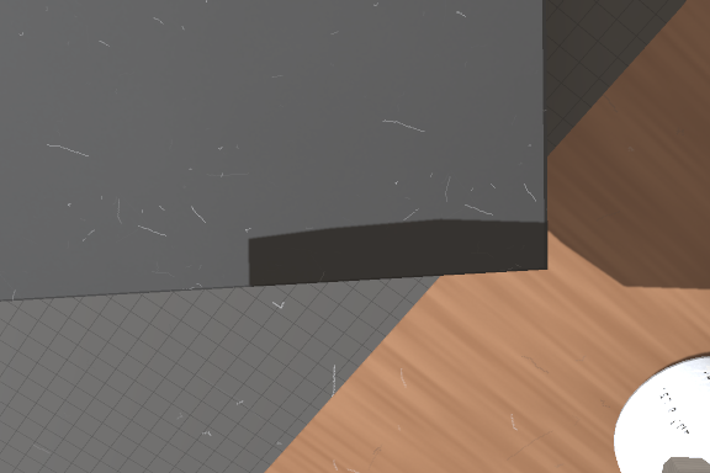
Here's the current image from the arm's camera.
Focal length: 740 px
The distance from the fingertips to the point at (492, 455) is 21 cm.
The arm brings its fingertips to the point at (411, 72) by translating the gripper 2 cm right, 3 cm up and 7 cm forward.
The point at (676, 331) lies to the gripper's right.
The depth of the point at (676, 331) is 25 cm.
